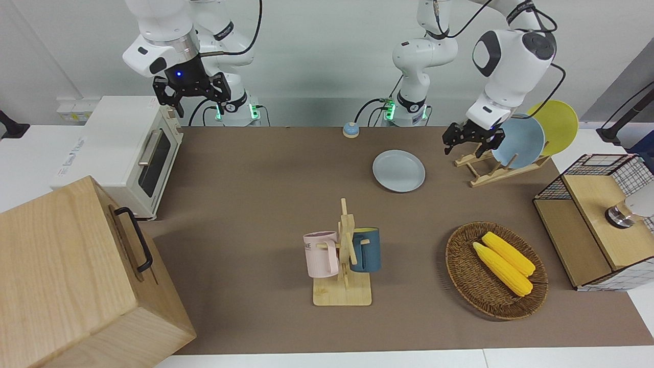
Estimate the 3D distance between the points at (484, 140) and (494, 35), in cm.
26.0
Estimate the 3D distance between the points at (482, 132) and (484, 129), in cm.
1.1
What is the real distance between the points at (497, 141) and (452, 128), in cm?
13.2
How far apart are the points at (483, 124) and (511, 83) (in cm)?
10.1
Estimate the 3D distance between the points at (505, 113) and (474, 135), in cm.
11.4
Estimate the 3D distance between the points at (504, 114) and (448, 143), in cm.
17.2
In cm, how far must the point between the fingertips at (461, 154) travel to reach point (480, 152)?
4.8
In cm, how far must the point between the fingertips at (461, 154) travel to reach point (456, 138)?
6.6
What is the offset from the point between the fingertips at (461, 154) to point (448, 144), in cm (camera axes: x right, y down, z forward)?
-5.3, -2.3, -4.1
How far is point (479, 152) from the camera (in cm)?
89.8
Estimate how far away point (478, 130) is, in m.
0.790
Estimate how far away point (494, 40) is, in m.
0.697
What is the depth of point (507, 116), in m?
0.738
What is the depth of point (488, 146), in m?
0.865
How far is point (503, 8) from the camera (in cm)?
79.9
